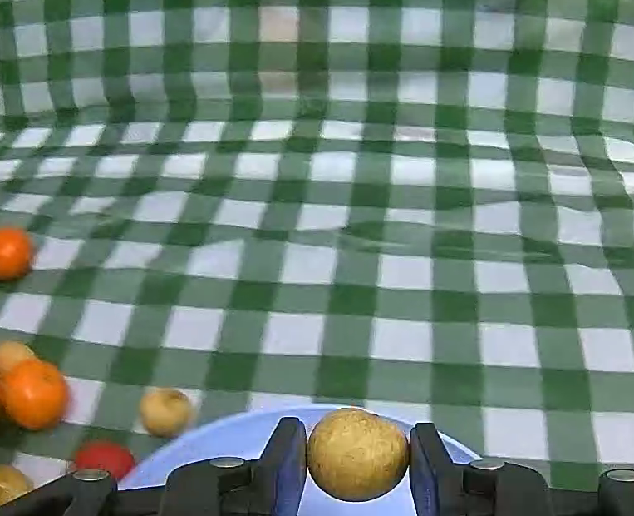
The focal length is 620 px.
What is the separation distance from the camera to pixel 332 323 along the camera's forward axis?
364mm

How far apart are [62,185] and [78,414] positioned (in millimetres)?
243

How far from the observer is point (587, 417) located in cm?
30.4

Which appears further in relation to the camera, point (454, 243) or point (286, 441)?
point (454, 243)

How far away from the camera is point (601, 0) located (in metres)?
0.463

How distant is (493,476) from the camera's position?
0.308 ft

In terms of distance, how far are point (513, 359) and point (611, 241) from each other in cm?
14.5

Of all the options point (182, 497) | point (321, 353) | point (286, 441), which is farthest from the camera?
point (321, 353)

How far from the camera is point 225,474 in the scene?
9.7 cm

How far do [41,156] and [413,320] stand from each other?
390 millimetres

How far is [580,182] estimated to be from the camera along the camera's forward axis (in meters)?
0.455

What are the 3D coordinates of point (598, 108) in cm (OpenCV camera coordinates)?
(25.4, -13.9, 51.5)

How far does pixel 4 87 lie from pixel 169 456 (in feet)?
1.560

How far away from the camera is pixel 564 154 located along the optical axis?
48.9 cm

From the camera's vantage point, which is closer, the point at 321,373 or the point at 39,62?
the point at 321,373

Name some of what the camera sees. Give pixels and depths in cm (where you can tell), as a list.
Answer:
- small yellow fruit [357, 453]: 13.1 cm
- blue plate [182, 456]

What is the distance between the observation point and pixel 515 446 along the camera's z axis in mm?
294

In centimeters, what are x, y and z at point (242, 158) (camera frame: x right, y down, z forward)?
(-6.2, -8.2, 50.7)
